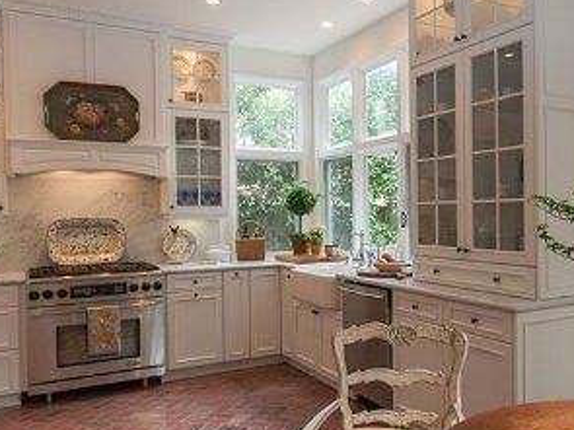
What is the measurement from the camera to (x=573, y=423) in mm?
1446

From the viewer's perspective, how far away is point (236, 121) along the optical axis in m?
5.68

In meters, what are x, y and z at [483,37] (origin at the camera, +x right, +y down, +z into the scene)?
(1.07, -0.96, 2.92)

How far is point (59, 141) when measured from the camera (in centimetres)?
475

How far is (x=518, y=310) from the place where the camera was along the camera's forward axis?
2.53 m

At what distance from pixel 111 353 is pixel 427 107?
9.67 feet

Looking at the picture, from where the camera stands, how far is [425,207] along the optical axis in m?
3.44

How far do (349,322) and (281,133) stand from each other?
264 centimetres

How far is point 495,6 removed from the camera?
2877mm

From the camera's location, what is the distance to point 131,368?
4.59 metres

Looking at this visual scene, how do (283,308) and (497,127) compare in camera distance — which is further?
(283,308)

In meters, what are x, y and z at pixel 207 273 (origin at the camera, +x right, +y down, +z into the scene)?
(-0.62, 0.48, 4.89)

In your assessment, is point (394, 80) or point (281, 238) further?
point (281, 238)

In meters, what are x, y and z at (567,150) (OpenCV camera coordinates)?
(1.43, -0.33, 2.67)

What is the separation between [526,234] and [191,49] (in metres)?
3.64

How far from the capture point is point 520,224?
272cm

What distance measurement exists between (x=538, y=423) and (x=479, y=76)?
2069mm

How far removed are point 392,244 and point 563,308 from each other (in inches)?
88.2

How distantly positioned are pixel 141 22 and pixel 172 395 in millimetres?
3028

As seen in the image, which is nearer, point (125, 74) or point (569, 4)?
point (569, 4)

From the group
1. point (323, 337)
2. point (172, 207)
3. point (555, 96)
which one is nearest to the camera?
point (555, 96)

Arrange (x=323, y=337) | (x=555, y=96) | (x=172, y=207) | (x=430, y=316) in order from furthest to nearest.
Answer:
(x=172, y=207), (x=323, y=337), (x=430, y=316), (x=555, y=96)

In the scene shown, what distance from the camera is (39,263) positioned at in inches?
198
